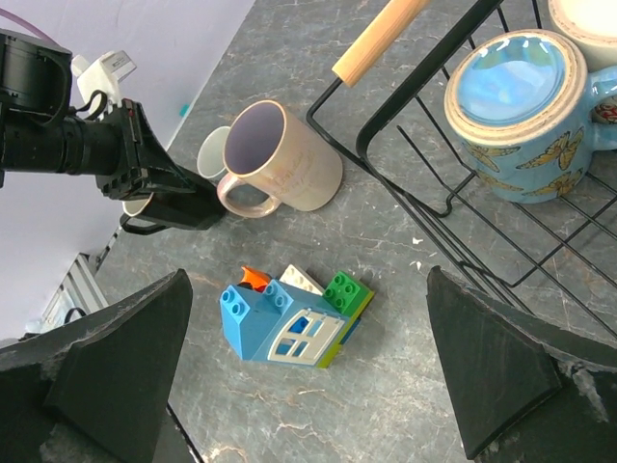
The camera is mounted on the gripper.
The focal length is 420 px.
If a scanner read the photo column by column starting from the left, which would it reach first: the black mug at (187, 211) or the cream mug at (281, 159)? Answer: The black mug
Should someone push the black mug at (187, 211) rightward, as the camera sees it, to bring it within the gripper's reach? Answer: Yes
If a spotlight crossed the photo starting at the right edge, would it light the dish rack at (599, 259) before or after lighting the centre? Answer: Before
